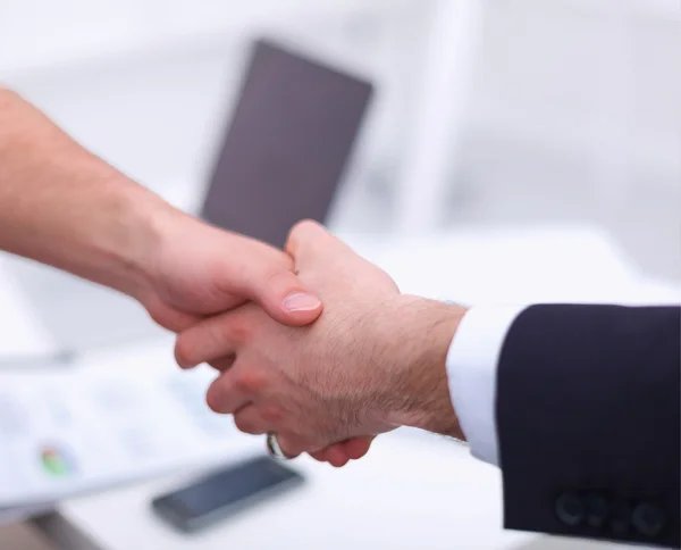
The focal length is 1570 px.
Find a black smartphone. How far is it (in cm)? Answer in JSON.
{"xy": [225, 493], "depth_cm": 140.3}
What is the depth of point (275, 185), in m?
1.66
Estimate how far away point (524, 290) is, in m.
1.75
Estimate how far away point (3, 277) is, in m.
1.84
